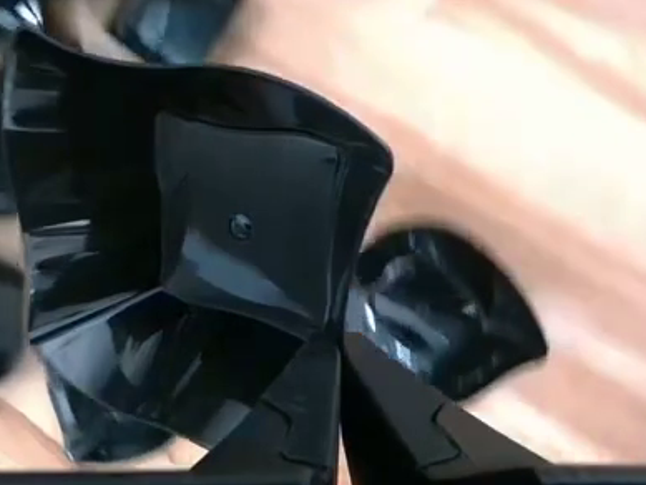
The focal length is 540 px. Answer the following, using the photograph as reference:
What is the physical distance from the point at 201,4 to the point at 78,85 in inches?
6.68

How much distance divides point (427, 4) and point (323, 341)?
22.3 cm

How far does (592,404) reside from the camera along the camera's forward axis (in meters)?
0.264

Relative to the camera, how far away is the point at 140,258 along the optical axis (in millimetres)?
142

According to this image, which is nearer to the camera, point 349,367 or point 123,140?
point 349,367

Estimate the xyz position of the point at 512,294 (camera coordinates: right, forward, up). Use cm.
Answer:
(8.5, 24.8, -2.4)

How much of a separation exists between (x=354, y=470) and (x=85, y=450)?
265 mm

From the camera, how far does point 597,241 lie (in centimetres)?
26.0

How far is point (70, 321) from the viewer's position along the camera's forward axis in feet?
0.463

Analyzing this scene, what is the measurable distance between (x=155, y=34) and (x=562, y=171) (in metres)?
0.220

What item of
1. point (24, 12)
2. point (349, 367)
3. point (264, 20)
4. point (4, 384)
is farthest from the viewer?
point (4, 384)

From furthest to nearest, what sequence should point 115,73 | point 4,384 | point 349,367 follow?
point 4,384 → point 115,73 → point 349,367

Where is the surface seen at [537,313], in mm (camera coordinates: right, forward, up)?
(104, 266, -35)

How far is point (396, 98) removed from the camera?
275mm

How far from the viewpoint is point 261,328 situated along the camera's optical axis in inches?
5.31

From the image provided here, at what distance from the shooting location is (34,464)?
13.35 inches

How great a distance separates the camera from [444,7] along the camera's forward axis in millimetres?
268

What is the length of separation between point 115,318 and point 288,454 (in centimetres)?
9.8

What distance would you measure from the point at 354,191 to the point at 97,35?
0.258 meters

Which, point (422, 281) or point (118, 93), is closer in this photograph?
point (118, 93)

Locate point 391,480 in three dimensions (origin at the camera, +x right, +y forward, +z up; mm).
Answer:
(9, 69, -31)

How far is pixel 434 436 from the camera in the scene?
0.064 m

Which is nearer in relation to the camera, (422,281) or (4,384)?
(422,281)
